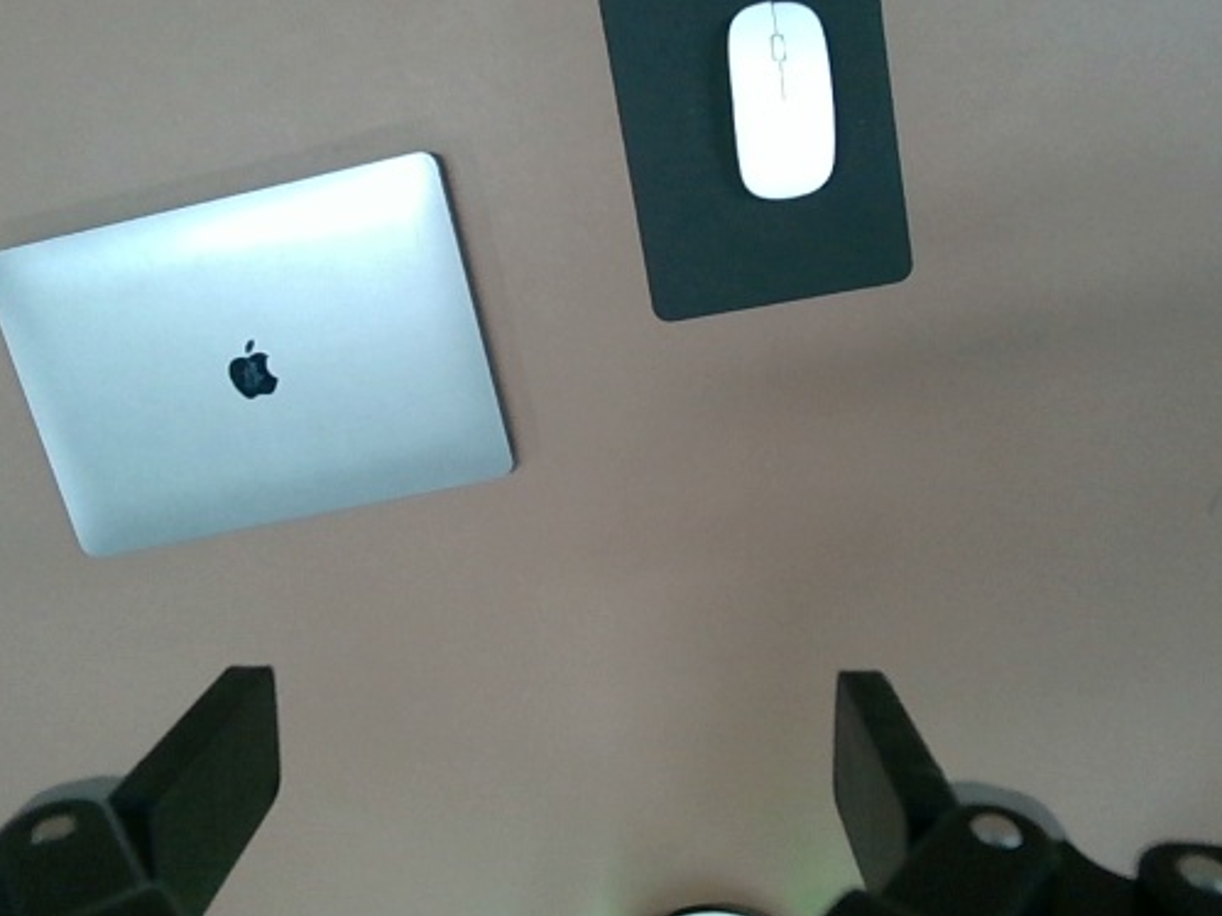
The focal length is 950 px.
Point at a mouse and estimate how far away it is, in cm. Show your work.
Pixel: (779, 57)
Edges: (773, 0), (791, 197)
Apparent span = √((791 - 773)² + (197 - 0)²) = 198 px
Real span ≈ 11.4 cm
Depth = focal length × real span / apparent span = 950 × 11.4 / 198 = 54.7 cm
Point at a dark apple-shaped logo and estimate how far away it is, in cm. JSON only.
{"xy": [251, 373], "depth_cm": 61.3}
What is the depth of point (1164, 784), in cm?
67.1
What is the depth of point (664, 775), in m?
0.679
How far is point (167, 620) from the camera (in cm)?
66.3
